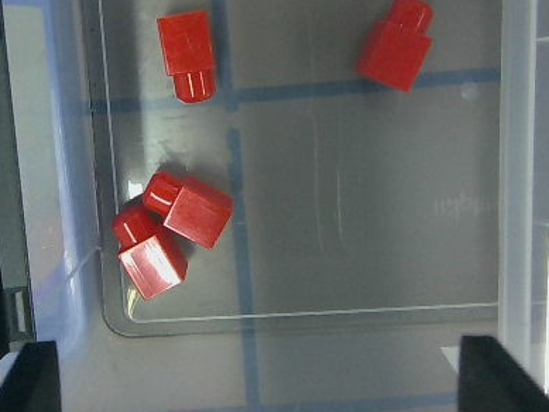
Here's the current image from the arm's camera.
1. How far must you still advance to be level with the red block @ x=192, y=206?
About 258 millimeters along the axis.
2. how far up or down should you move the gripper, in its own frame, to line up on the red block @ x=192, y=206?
It's 29 millimeters down in the gripper's frame.
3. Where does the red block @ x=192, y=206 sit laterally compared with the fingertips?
Roughly 22 millimeters left.
